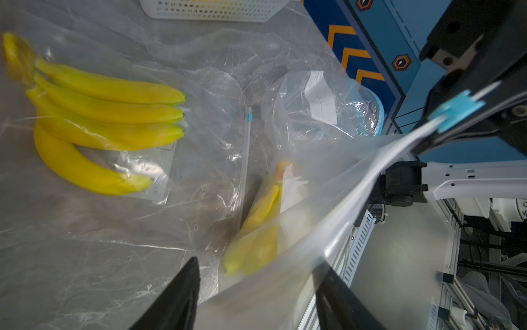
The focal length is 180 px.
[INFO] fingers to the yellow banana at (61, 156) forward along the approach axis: 14cm
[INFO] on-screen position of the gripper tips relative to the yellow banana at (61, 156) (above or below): below
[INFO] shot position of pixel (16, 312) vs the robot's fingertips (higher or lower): lower
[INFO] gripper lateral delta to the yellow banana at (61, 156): left by 24cm
